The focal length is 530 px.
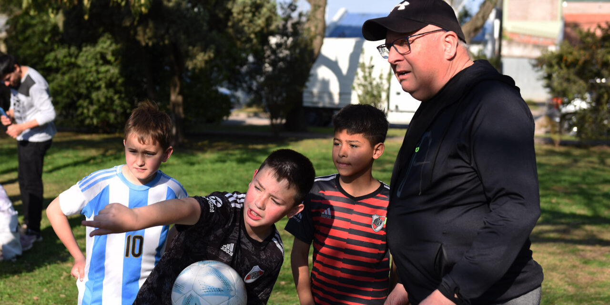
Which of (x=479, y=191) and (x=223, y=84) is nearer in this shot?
(x=479, y=191)

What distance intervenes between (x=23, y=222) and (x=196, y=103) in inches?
473

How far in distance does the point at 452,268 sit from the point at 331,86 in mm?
22979

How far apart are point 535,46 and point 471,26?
32.3m

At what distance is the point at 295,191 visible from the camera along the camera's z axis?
2.73 meters

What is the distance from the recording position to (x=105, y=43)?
17.4 metres

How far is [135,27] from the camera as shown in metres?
14.1

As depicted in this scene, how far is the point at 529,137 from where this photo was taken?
73.0 inches

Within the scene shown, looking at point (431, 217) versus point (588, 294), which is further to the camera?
point (588, 294)

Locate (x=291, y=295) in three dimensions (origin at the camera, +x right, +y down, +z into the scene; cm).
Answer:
(-14, 144, 529)

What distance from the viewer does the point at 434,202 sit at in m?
2.04

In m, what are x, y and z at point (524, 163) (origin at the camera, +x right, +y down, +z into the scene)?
(0.76, 0.04, 1.83)

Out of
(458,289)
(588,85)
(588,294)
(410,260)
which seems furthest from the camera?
(588,85)

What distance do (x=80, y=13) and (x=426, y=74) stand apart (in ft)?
48.2

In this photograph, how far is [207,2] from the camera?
48.9 feet

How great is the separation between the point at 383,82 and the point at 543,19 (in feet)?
142

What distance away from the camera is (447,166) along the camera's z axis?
196 centimetres

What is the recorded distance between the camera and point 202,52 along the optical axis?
46.5 feet

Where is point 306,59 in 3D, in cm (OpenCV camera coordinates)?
(6, -340, 1920)

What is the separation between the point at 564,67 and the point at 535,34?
134ft

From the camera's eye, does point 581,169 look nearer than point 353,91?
Yes

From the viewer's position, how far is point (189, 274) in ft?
8.45

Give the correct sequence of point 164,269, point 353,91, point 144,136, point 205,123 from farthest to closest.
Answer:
1. point 353,91
2. point 205,123
3. point 144,136
4. point 164,269
